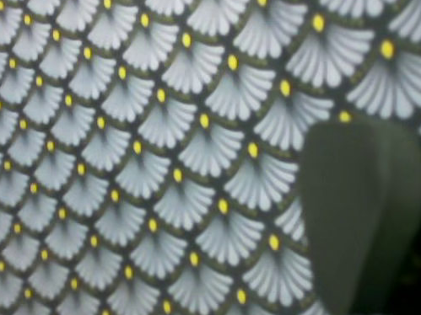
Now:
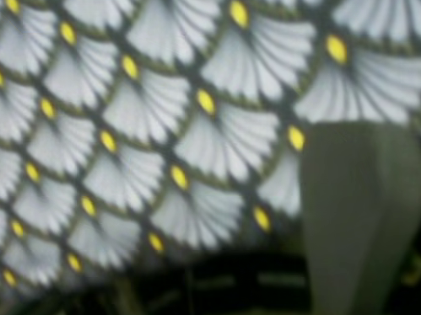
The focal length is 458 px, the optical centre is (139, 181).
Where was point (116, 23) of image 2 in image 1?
[288, 302]
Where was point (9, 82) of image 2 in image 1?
out of view
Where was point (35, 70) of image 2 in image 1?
[206, 314]
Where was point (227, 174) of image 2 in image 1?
out of view
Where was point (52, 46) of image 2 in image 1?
[226, 301]
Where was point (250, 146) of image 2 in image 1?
out of view
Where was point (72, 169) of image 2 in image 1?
out of view
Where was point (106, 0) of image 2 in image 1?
[282, 284]
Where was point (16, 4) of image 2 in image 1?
[198, 260]
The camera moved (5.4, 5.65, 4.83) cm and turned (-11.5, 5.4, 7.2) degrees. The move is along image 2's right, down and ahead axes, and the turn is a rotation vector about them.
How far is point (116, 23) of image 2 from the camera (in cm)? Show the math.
Match in image 1: (288, 302)
Lens distortion: small
With the camera's turn undone = (288, 302) rotated by (11.5, -5.4, -7.2) degrees = (246, 190)
Shift in y = 190 - 23 = 167 px
Pixels from centre = 190 - 181 = 9 px
Depth = (focal length * move down - pixels from centre * move ahead) / shift = (458 * 5.65 - 9 * 4.83) / 167 = (2587.7 - 43.47) / 167 = 2544.23 / 167 = 15.2 cm
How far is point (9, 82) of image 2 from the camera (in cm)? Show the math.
Match in image 1: out of view, so can't triangulate
Estimated depth: about 17.8 cm
